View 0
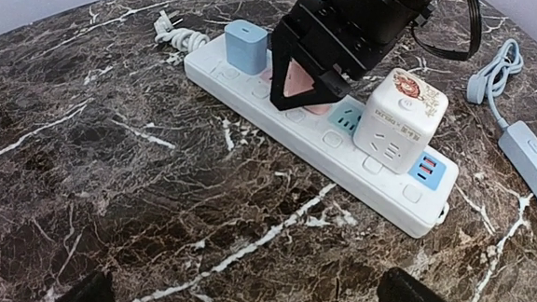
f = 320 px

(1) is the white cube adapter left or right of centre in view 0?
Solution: right
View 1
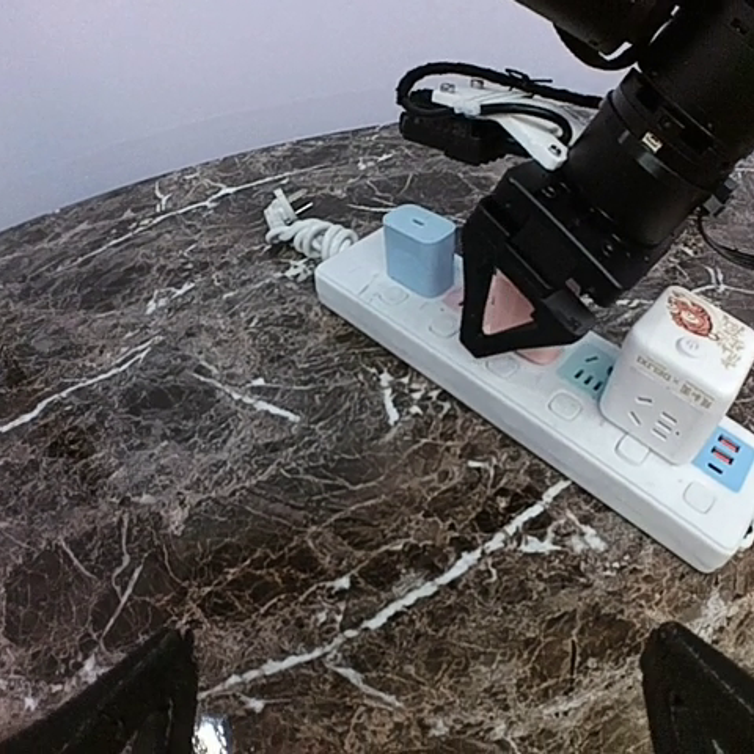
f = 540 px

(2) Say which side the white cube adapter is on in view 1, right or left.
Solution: right
